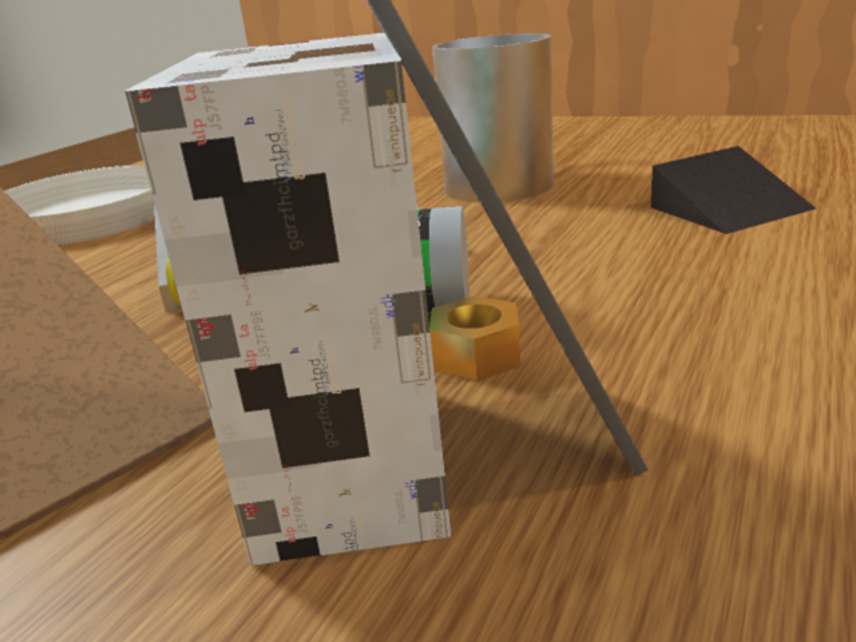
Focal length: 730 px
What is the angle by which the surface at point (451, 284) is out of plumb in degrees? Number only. 3
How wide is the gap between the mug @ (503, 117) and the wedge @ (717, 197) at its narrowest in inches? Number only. 3.4
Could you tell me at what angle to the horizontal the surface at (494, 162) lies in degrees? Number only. 90
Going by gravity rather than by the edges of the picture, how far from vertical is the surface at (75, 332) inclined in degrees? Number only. 68
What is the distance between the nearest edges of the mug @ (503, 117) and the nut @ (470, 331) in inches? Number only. 8.4
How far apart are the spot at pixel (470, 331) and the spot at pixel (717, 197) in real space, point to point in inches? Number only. 9.5
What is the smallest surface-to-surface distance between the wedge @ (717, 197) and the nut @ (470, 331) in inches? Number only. 7.1
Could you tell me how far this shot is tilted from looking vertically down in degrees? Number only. 64
